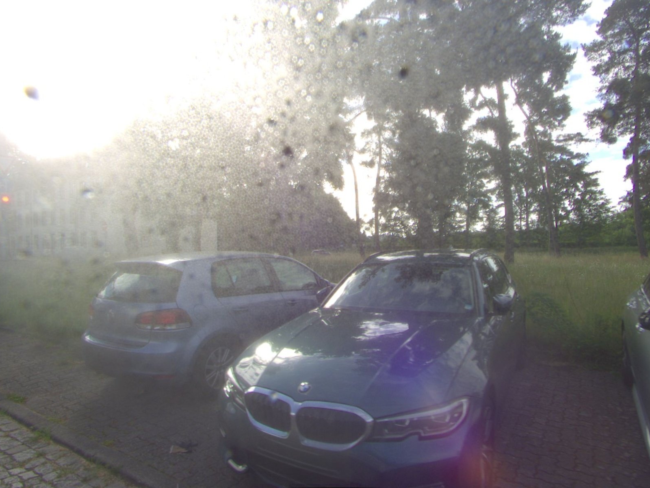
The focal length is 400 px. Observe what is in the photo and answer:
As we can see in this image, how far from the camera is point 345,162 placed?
7.98m

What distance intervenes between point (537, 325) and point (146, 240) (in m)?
57.4

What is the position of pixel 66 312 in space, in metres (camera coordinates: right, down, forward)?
(-4.33, 1.11, 6.75)

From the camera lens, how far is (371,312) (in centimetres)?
468

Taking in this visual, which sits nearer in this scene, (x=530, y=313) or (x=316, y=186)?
(x=530, y=313)

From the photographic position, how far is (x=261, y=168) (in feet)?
75.2

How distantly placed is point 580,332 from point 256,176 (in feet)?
62.2

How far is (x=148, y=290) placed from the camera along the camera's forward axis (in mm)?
4451

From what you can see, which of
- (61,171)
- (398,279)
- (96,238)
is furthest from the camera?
(96,238)

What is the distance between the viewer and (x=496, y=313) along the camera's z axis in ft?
10.7

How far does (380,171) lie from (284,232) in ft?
100

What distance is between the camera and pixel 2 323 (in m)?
7.60

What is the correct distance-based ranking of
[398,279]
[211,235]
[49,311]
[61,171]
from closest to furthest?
[398,279] < [49,311] < [61,171] < [211,235]

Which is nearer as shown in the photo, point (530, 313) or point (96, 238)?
point (530, 313)

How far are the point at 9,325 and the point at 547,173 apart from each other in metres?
48.8

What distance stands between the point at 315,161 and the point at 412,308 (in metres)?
4.28

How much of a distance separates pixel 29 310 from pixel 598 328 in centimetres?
950

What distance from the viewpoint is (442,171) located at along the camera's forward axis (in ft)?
27.4

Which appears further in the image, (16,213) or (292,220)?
(16,213)

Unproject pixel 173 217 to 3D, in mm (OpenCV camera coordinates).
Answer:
(-11664, -1981, 31123)

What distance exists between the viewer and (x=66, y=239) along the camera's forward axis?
60.3 metres

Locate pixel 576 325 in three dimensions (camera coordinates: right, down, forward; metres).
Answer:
(3.29, 1.02, 5.12)

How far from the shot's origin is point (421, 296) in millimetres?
5041
